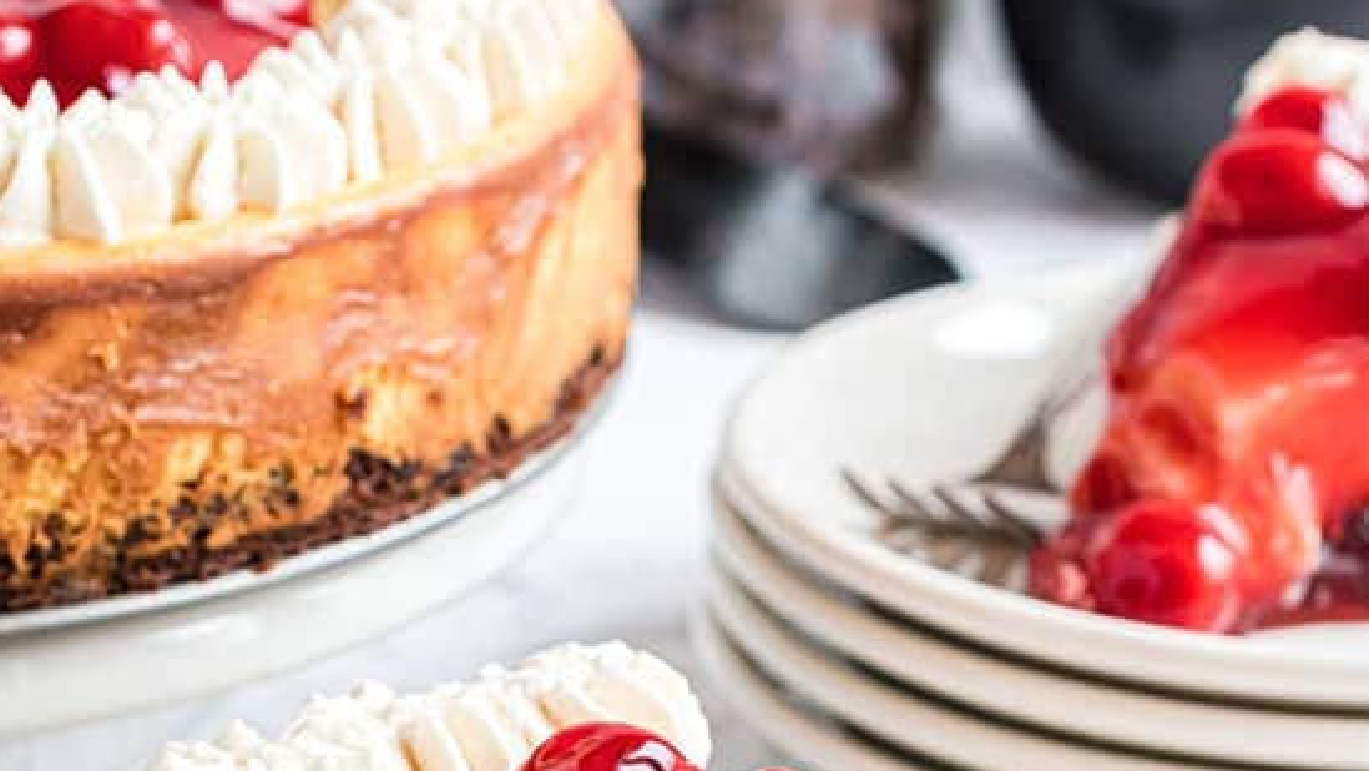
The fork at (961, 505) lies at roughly 0.729 m from the camera.
